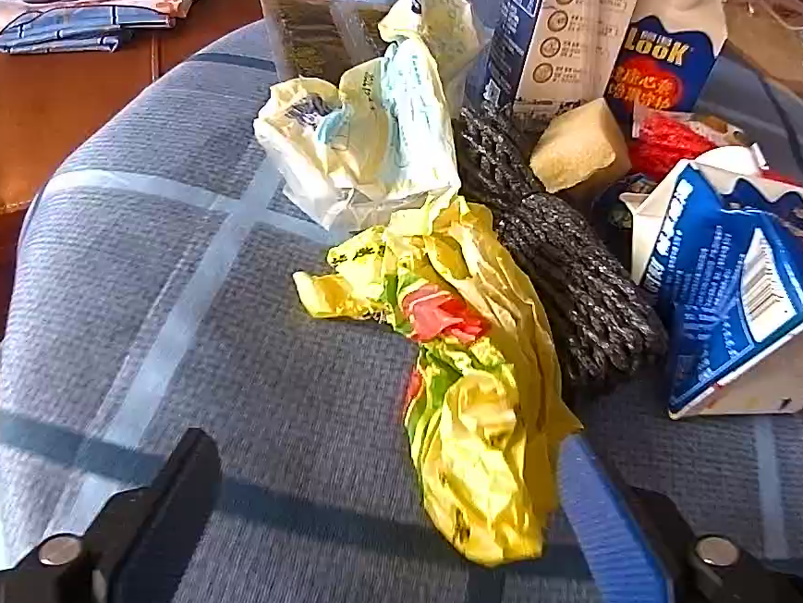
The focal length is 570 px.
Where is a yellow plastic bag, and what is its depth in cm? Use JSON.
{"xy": [488, 420], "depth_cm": 12.3}
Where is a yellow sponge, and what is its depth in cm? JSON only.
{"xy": [580, 144], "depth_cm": 19.5}
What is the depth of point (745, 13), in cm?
121.4
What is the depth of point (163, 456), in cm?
13.9
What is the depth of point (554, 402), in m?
0.142
